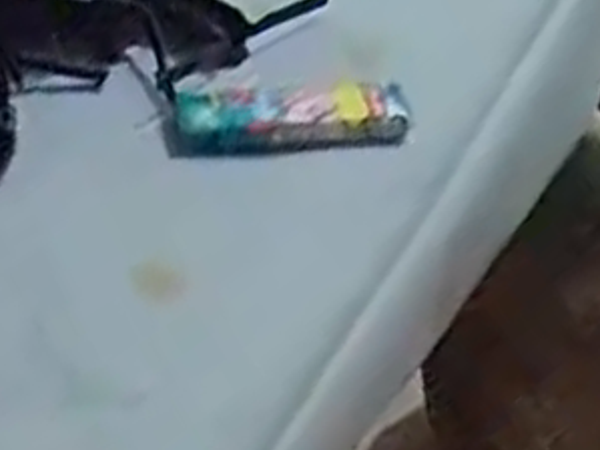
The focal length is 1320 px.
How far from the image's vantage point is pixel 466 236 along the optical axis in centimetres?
45.3

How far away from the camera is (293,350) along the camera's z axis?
40.0cm

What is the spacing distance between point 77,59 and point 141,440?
0.524 feet

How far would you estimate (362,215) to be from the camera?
0.44m

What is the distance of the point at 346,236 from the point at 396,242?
0.02m

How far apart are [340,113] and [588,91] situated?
14.1cm

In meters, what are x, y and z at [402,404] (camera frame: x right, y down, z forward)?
(0.073, 0.128, 0.943)

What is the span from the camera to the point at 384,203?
1.455 ft

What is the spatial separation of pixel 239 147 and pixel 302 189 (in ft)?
0.08

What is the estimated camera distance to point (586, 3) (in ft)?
1.75

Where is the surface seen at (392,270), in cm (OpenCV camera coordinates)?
(3.0, 1.5, 42.8)

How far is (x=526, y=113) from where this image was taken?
0.49 metres

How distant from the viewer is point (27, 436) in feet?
1.19

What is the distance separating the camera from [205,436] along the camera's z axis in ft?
1.22

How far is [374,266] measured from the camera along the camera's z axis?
42.8 centimetres

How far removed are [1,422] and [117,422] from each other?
0.03 meters

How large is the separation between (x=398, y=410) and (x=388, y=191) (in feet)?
1.70

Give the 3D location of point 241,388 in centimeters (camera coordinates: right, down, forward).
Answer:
(-1.7, 4.8, 38.8)
